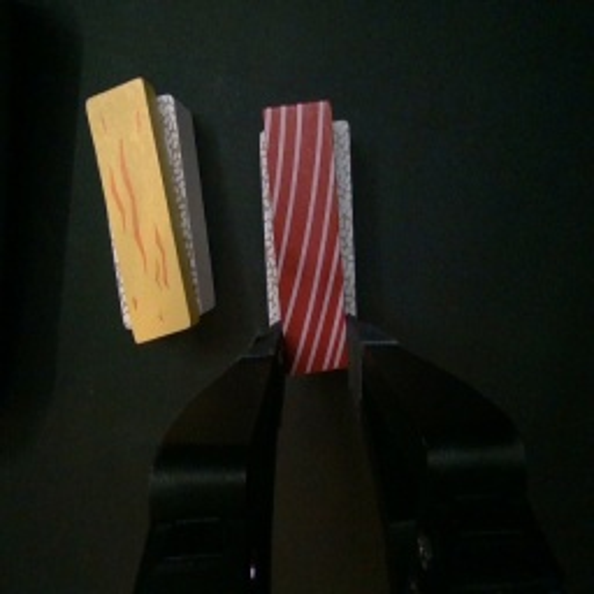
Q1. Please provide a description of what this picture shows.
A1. Two toy pieces resembling sushi, one with a yellow top and one with a red and white striped top, lie on a dark surface, with the dark jaws of a gripper at the end of the striped piece.

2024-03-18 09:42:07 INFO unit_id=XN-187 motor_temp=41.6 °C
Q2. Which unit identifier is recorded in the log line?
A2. XN-187

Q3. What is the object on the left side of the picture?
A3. It is a toy piece resembling sushi, with a yellow top marked by orange streaks.

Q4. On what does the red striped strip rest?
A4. On a white speckled block

Q5. What is the true 3D distance from the spot at pixel (x=425, y=186) to the point at (x=307, y=221)? Use a full sentence.
A5. The Euclidean distance from the spot at pixel (x=425, y=186) to the point at (x=307, y=221) measures 5.8 centimeters.

Q6. The point at (x=307, y=221) vs the spot at pixel (x=154, y=342), which is nearer the lens? Use a full sentence.
A6. Comparing the point at (x=307, y=221) and the spot at pixel (x=154, y=342), the smaller distance from the camera belongs to the point at (x=307, y=221).

